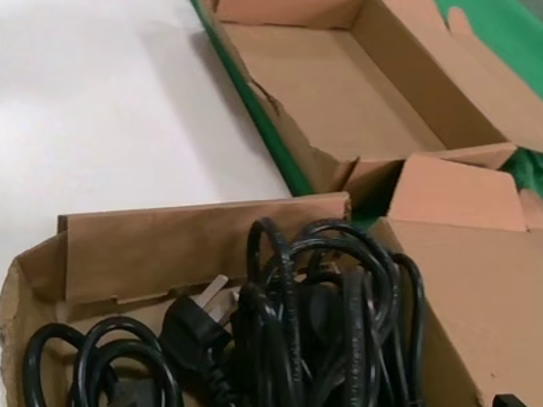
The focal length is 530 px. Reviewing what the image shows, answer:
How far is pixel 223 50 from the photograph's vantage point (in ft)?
1.548

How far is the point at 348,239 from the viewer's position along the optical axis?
289 millimetres

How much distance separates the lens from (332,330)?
258 millimetres

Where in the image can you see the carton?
(195, 244)

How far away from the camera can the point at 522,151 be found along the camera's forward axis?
0.479 meters

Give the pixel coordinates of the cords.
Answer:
(314, 336)

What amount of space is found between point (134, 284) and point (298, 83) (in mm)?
263

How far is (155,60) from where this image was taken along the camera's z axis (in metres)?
0.448

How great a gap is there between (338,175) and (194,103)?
0.149m

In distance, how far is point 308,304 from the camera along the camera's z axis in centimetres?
26.4

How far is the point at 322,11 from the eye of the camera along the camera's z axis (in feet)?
1.786

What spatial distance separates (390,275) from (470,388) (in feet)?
0.238

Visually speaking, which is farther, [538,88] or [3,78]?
[538,88]

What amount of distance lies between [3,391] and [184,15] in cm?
38.2

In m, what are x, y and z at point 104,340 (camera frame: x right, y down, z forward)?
(-0.086, 0.071, 0.270)

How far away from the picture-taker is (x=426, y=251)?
13.20 inches

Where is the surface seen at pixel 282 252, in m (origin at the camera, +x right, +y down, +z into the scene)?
(0.005, 0.024, 0.261)

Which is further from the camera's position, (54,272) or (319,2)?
(319,2)

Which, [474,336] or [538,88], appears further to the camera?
[538,88]
